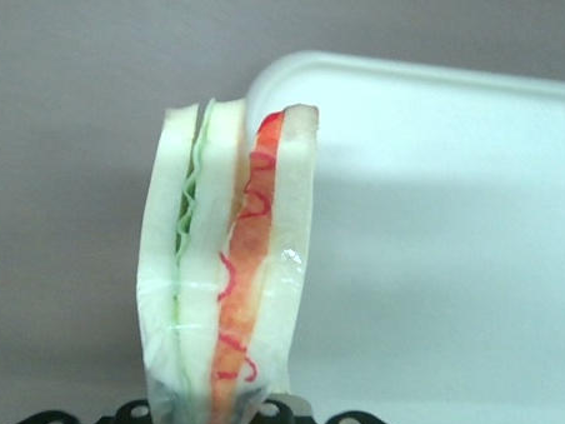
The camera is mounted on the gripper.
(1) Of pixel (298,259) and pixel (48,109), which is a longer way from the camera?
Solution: pixel (48,109)
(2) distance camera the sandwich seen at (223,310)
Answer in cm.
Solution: 12.9 centimeters
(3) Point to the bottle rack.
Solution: There isn't a bottle rack in this view.
